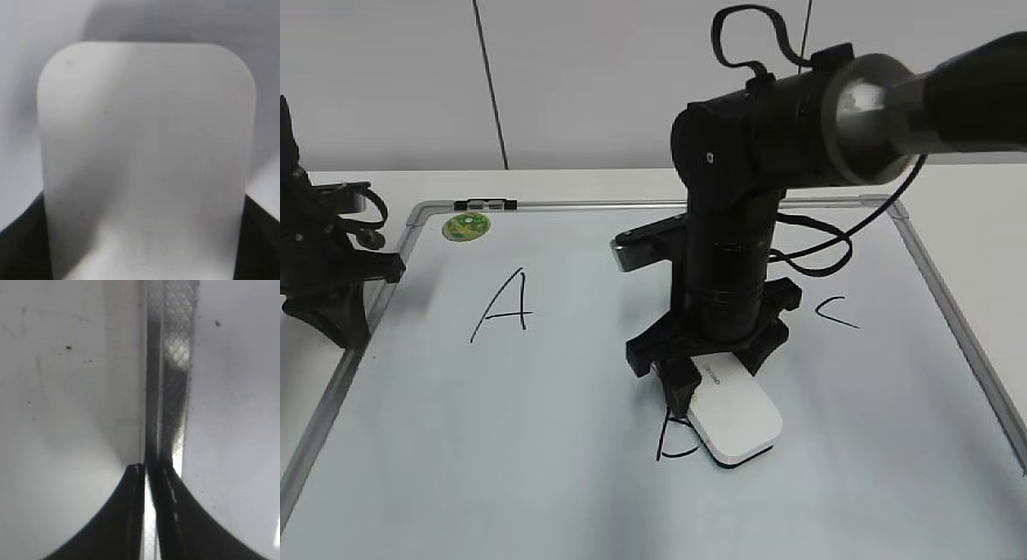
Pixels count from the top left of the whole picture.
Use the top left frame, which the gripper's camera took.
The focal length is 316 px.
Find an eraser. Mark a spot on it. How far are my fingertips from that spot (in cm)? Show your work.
Where the fingertips would meet: at (142, 209), depth ≈ 12.1 cm
Eraser: at (144, 168), depth ≈ 9.3 cm
Forward = object depth − fingertip depth = 9.3 − 12.1 = -2.8 cm
Right of the fingertips ≈ 0.1 cm
Down from the fingertips ≈ -1.8 cm
Distance = √(forward² + right² + down²) = √((-2.8)² + 0.1² + (-1.8)²) = 3.3 cm
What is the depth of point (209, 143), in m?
0.091
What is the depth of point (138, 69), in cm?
8.8
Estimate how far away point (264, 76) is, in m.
0.137
